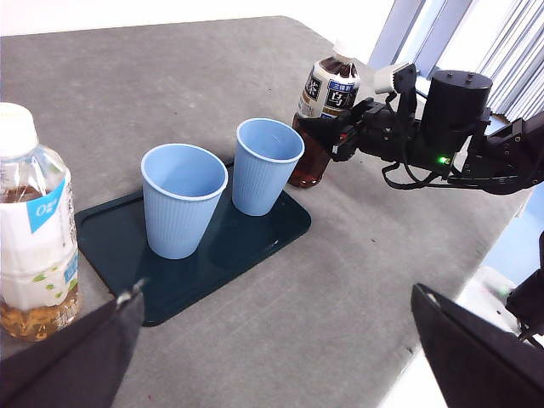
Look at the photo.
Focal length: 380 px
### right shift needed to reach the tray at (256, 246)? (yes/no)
no

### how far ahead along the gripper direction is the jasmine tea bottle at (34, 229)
approximately 12.0 centimetres

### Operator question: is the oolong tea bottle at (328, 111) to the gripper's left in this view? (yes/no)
no

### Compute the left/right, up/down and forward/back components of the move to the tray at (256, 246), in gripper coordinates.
2.9 centimetres left, 14.8 centimetres down and 32.8 centimetres forward

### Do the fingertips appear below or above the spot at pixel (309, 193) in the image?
below

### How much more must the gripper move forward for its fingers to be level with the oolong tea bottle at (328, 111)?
approximately 41.4 centimetres

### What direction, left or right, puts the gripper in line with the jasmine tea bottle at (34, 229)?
left

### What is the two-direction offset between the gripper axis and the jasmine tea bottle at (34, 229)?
15.6 centimetres left and 3.0 centimetres down

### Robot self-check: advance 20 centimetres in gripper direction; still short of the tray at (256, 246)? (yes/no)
yes

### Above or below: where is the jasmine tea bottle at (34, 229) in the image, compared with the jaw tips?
above

